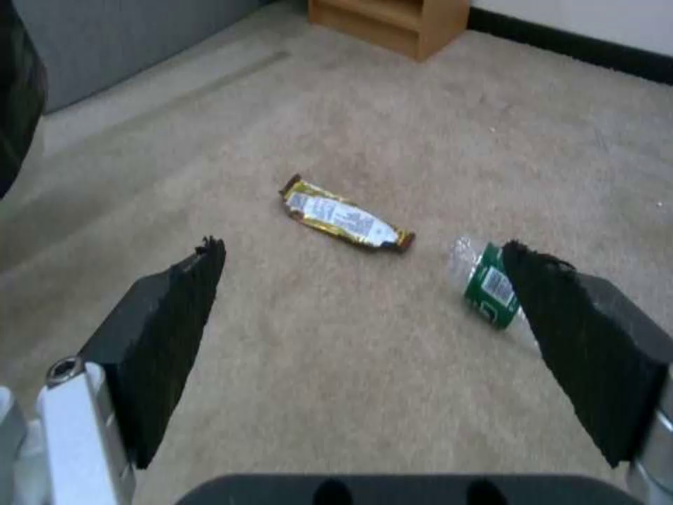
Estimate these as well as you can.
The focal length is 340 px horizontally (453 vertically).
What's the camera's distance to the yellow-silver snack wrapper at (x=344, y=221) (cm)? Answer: 49.1
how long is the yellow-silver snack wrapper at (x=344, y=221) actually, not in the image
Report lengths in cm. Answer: 20.5
